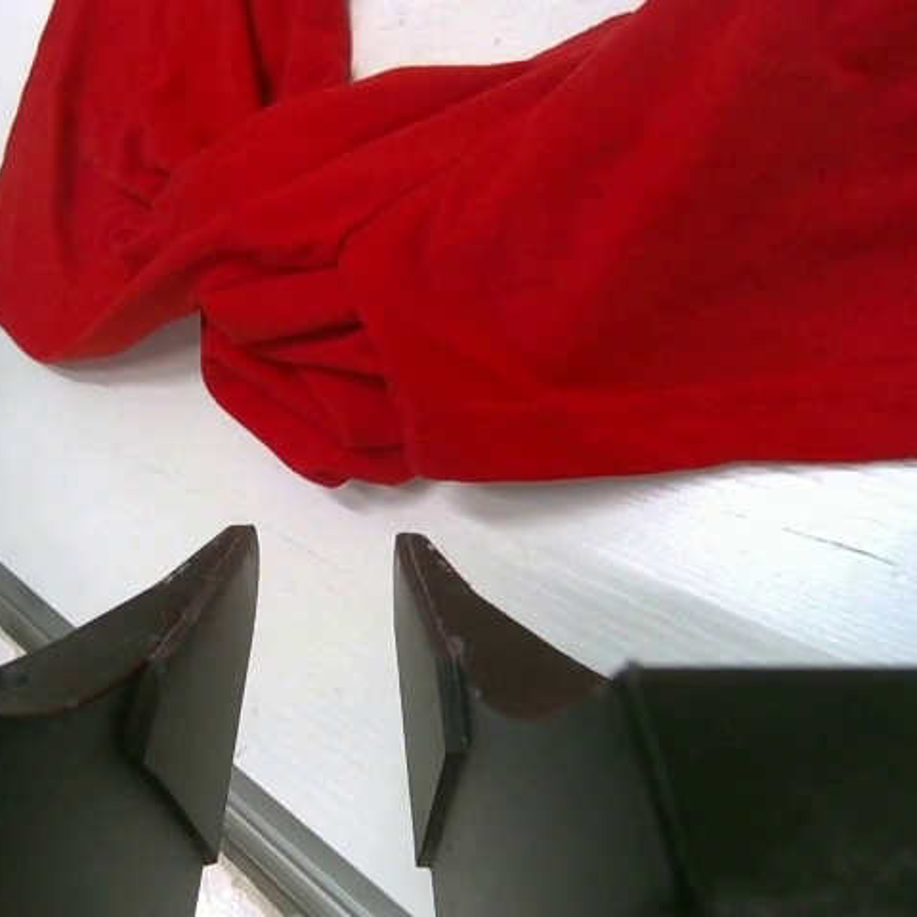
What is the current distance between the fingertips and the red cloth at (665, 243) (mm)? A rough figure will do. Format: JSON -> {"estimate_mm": 108}
